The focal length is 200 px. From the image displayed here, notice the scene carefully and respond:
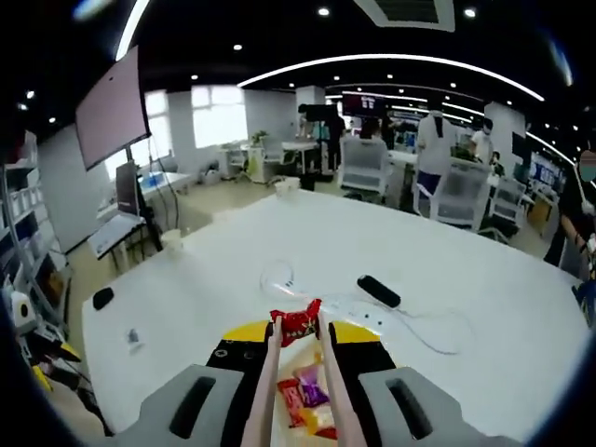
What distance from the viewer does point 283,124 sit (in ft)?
19.668

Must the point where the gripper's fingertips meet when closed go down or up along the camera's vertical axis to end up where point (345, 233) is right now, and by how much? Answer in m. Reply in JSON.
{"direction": "up", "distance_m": 0.045}

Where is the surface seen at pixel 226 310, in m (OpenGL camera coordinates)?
(-0.168, -0.181, -0.396)

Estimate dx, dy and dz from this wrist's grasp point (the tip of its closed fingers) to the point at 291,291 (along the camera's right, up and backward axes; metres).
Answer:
(-0.035, -0.089, -0.323)

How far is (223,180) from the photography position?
15.187 ft

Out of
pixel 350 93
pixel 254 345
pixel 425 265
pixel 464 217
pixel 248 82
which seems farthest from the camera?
pixel 248 82

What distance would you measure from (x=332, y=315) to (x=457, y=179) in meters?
1.394

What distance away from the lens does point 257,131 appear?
211.32 inches

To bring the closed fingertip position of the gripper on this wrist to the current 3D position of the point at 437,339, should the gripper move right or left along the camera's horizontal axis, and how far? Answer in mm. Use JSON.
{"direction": "right", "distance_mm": 266}

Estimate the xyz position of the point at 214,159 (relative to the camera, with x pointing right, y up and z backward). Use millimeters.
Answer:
(-2297, 1872, -4652)

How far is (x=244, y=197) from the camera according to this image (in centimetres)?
338.4

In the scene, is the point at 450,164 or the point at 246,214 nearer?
the point at 246,214

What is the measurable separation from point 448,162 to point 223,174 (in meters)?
4.607

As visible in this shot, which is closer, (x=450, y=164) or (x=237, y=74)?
(x=450, y=164)

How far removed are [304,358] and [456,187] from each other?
1528 mm

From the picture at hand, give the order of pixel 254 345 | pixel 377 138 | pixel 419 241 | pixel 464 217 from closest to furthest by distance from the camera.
pixel 254 345 → pixel 419 241 → pixel 464 217 → pixel 377 138

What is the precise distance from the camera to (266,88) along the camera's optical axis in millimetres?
5031

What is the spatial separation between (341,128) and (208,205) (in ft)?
10.082

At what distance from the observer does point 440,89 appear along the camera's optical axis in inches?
122.69

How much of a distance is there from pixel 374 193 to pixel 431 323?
170.2 centimetres

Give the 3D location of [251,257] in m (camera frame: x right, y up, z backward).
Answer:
(-0.146, -0.081, -0.570)

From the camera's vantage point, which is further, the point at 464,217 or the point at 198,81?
the point at 198,81

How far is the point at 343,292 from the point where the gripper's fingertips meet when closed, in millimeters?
333

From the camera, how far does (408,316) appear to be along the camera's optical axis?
353 mm

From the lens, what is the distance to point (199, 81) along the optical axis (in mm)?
3483

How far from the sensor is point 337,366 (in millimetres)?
60

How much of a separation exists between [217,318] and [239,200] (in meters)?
3.125
